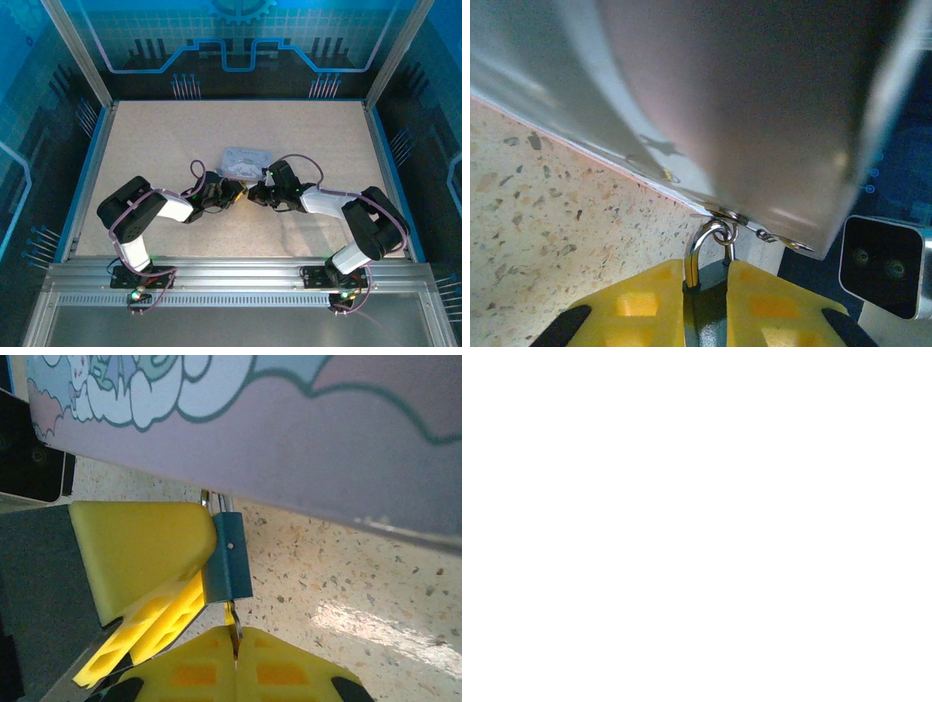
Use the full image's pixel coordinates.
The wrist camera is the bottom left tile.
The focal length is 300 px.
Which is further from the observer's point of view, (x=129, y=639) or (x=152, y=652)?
(x=152, y=652)

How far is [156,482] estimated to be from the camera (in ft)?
0.68

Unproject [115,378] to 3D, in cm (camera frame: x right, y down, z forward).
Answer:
(-2.5, -3.3, 6.7)

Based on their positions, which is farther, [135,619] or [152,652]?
[152,652]

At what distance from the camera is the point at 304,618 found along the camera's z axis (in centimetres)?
13.1

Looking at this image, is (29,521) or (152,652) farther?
(152,652)

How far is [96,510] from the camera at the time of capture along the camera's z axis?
8.4 cm

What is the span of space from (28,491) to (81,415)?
0.07m

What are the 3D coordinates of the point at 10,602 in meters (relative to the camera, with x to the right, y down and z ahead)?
(-0.064, 0.021, 0.087)

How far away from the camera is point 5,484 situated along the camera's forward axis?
0.12m

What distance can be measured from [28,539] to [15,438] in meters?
0.07

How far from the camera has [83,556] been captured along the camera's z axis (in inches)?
3.15

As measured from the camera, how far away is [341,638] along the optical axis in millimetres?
119

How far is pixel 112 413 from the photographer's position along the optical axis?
0.229 ft

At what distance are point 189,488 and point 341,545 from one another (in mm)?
97

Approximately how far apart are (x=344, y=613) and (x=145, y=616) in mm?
75

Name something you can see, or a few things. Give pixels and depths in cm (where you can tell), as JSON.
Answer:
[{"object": "thin silvery key", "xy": [234, 627], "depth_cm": 8.7}, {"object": "tin", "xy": [308, 435]}, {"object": "small dark blue-grey padlock", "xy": [229, 556], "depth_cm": 8.8}]

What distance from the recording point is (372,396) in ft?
0.10
